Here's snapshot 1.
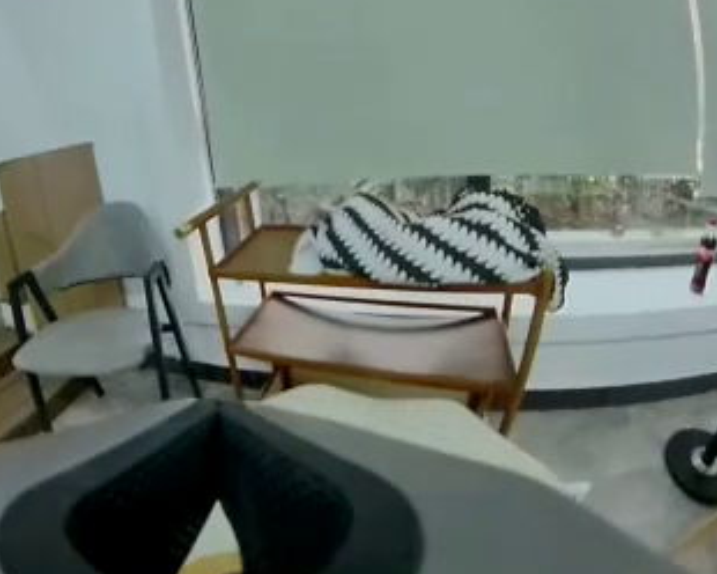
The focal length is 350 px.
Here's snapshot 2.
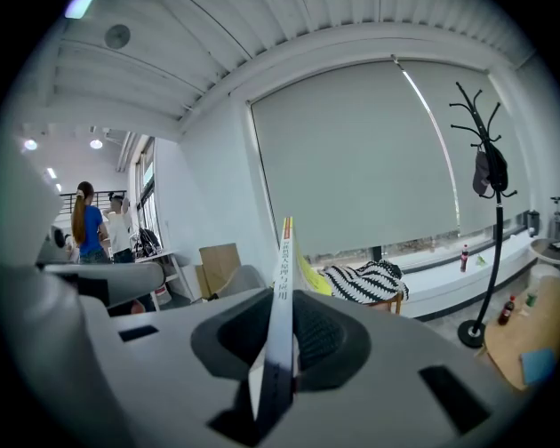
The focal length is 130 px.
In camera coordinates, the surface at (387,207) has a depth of 90.9 cm.
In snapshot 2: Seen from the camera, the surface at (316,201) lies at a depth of 115.3 cm.
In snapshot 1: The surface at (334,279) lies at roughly 67.2 cm from the camera.
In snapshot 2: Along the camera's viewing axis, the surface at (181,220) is 179.6 cm out.
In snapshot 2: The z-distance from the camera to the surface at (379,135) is 84.7 cm.
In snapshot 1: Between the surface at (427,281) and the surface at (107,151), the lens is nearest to the surface at (427,281).
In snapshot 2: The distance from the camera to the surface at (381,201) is 92.2 cm.
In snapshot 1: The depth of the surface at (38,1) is 65.5 cm.
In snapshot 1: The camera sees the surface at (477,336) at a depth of 89.1 cm.
